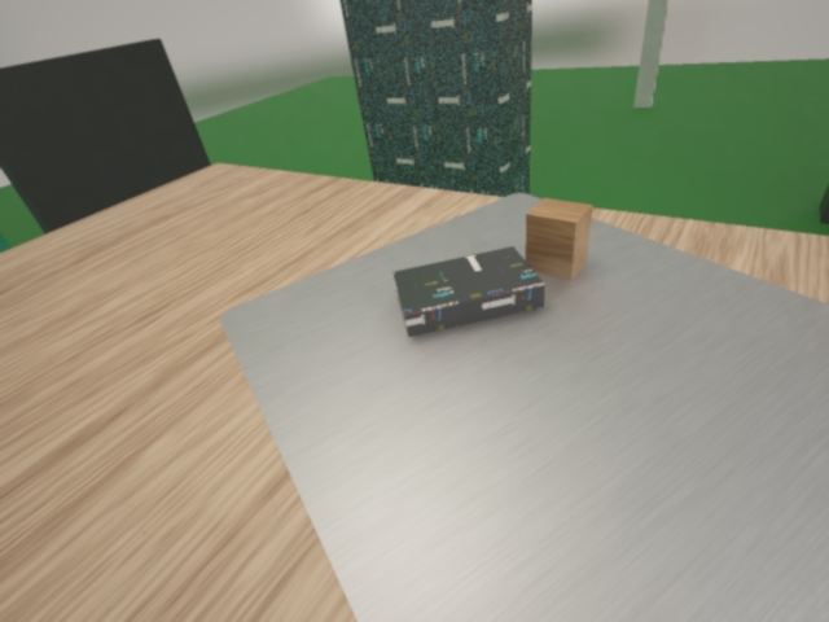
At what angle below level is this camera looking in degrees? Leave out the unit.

36

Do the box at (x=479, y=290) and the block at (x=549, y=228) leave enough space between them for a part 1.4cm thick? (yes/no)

No.

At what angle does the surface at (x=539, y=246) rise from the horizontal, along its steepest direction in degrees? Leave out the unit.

90

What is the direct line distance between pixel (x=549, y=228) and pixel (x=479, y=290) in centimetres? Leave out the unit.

7.4

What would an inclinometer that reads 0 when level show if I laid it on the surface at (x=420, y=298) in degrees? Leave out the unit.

0

